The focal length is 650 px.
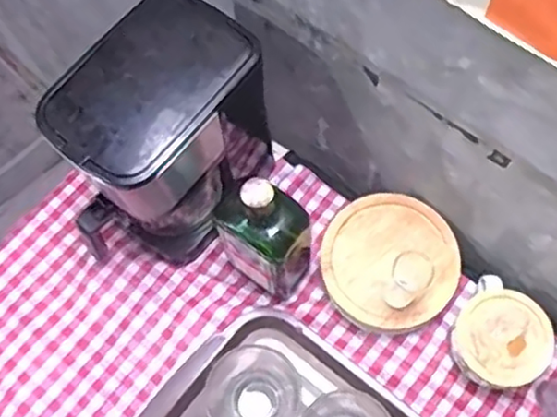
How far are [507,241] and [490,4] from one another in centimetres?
30.5

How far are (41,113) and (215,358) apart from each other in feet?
1.054

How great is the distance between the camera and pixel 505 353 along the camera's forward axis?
0.671 m

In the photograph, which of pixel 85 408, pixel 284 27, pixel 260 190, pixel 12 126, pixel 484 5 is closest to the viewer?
pixel 484 5

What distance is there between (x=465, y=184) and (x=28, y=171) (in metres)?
1.136

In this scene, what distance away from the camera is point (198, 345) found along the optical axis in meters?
0.746

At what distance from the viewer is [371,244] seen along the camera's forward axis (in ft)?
2.412

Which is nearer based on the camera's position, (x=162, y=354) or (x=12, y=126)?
(x=162, y=354)

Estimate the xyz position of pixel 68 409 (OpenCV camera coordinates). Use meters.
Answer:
(-0.232, 0.222, 0.729)

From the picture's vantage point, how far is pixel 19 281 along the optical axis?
79.4 centimetres

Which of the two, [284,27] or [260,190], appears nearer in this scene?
[260,190]

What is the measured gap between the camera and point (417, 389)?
723 mm

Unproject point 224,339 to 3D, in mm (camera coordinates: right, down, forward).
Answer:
(-61, 147, 733)

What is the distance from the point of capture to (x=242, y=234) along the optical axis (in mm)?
648

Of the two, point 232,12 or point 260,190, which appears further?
point 232,12

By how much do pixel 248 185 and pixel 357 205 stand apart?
0.644 ft

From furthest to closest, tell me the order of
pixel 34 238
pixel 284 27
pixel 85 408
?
pixel 34 238 → pixel 85 408 → pixel 284 27

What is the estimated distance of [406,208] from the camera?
0.744 m

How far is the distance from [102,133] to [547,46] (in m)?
0.364

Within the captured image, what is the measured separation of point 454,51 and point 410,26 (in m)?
0.042

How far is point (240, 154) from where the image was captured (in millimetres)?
818

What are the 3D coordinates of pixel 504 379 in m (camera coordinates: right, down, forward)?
(0.233, 0.176, 0.669)

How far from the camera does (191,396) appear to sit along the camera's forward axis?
0.723 metres
